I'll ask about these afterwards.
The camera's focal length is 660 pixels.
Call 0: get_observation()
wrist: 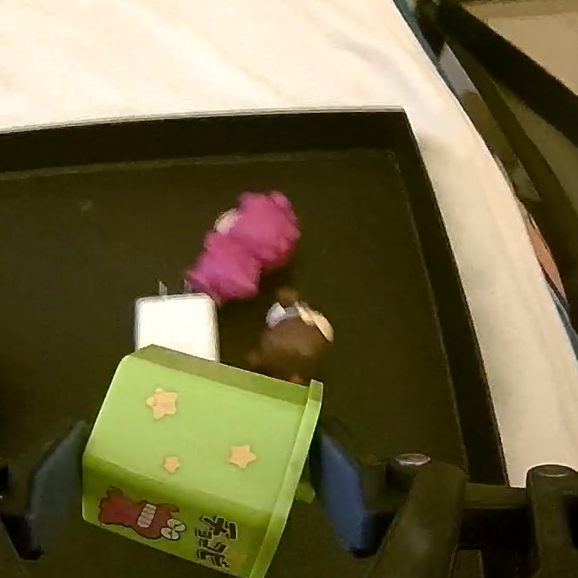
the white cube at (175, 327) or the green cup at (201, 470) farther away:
white cube
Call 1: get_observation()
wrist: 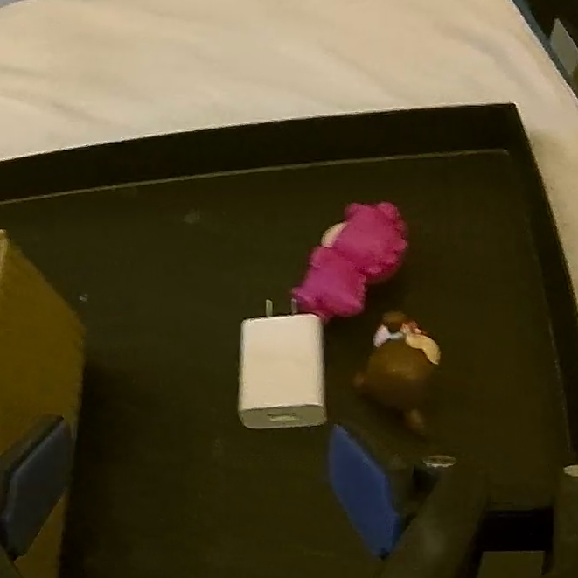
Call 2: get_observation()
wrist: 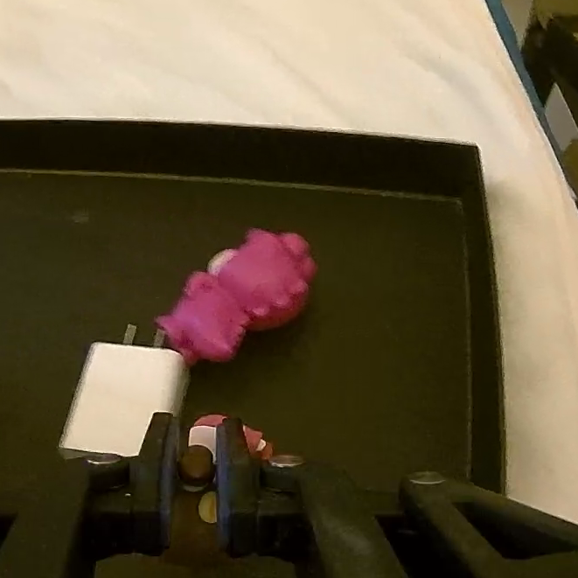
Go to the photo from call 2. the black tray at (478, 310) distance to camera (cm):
24.6
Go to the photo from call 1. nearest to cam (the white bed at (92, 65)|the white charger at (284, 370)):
white charger
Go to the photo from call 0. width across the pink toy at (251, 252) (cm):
3.7
